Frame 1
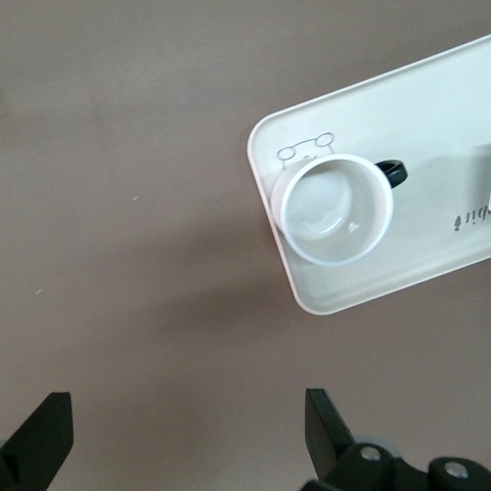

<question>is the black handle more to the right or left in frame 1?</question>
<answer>right</answer>
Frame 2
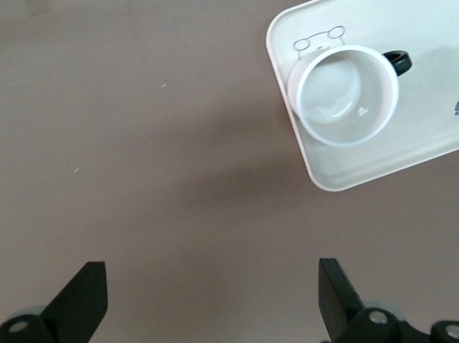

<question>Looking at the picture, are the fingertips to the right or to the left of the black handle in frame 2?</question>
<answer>left</answer>
